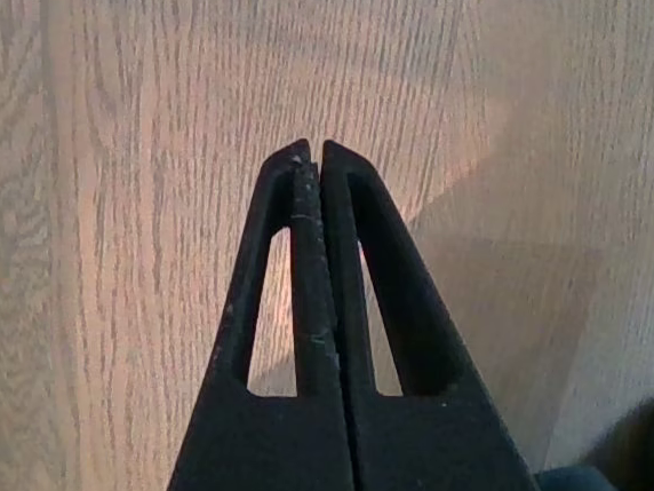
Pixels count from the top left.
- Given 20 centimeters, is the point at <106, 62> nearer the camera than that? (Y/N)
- N
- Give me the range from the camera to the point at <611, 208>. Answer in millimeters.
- 527 millimeters
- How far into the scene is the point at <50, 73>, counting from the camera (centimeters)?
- 45.1 centimeters
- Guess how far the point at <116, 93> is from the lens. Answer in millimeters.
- 462 millimeters
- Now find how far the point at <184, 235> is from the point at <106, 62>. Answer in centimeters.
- 12.8 centimeters
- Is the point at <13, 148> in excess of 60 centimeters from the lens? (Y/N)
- N
